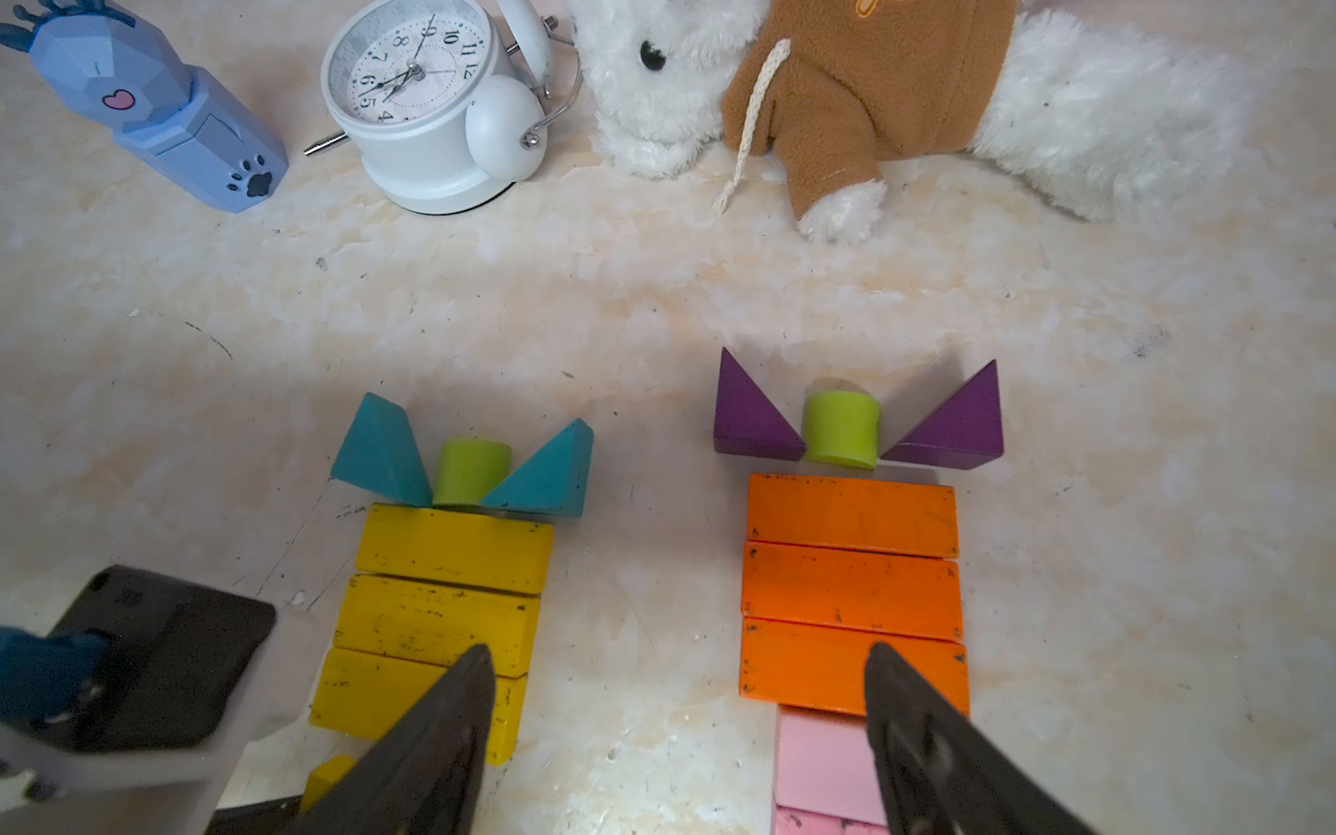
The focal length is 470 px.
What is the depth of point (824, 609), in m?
0.20
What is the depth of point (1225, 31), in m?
0.28
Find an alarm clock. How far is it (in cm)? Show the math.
Pixel: (428, 99)
Opposite edges: (337, 34), (545, 146)
Size in the image = √((545 − 337)² + (146 − 34)²) = 236 px
Physical size ≈ 13.9 cm
Depth = focal length × physical size / size in the image = 470 × 13.9 / 236 = 27.7 cm
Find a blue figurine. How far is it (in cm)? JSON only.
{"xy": [216, 154], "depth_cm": 28.1}
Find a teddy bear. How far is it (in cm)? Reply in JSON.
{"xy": [1110, 114], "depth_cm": 20.4}
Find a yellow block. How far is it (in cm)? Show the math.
Pixel: (442, 546)
Opposite edges: (364, 535), (548, 560)
Size in the image = √((548 − 364)² + (560 − 535)²) = 186 px
Physical size ≈ 9.3 cm
Depth = focal length × physical size / size in the image = 470 × 9.3 / 186 = 23.5 cm
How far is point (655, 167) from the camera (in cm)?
27.9
